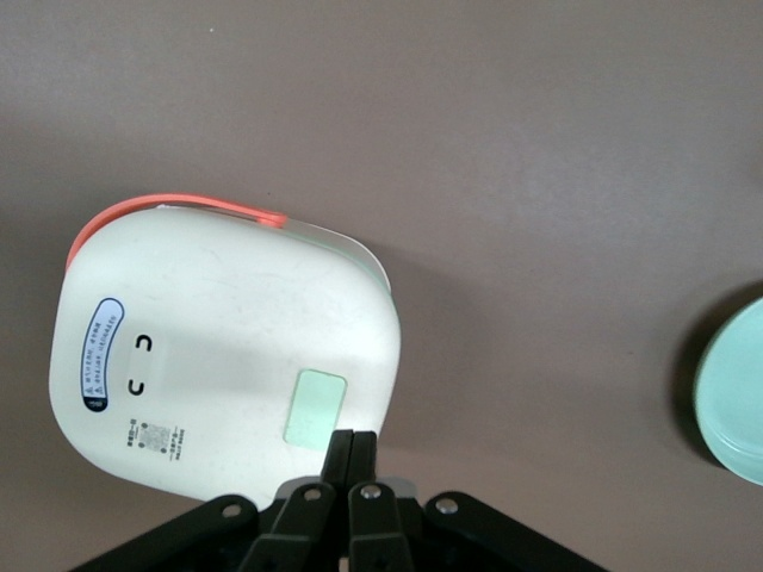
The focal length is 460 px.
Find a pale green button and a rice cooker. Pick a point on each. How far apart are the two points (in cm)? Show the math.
Pale green button: at (320, 408), depth ≈ 24.1 cm
Rice cooker: at (221, 352), depth ≈ 23.4 cm
Gap across the image ≈ 5.8 cm
Depth gap = 24.1 - 23.4 = 0.7 cm
Distance = √(gap across the image² + depth gap²) = √(5.8² + 0.7²) = 5.8 cm
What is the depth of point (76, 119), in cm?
38.8
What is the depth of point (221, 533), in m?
0.095
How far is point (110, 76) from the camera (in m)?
0.382
